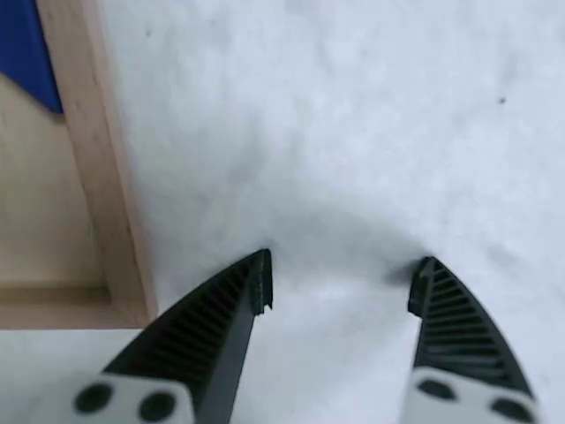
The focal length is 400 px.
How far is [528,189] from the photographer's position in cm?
11.0

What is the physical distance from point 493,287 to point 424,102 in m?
0.061

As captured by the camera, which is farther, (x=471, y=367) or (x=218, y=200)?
(x=218, y=200)

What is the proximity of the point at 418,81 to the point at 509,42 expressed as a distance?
0.075ft

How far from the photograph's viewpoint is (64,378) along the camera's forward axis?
5.44 inches

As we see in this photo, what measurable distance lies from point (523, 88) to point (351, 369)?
0.099 meters

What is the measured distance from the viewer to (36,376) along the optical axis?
13.9 cm

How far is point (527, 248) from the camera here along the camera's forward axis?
4.59 inches

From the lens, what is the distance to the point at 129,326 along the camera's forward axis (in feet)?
0.391

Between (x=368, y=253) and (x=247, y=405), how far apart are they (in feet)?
0.236

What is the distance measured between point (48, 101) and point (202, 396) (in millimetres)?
75

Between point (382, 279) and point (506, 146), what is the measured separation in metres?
0.050

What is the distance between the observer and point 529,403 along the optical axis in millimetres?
69

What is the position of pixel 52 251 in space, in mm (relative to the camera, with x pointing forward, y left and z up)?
(118, 71, -12)

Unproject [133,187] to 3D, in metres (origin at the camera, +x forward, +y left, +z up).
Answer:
(0.110, 0.043, 0.007)

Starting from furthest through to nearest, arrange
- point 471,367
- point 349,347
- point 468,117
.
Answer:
point 349,347 → point 468,117 → point 471,367

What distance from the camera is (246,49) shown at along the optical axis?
0.098 metres

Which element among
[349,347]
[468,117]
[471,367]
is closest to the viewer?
[471,367]

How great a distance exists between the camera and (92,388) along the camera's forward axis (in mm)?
73

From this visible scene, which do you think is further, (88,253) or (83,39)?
(88,253)

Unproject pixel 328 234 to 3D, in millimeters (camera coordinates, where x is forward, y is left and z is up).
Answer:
(116, -11, -6)

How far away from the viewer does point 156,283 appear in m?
0.123
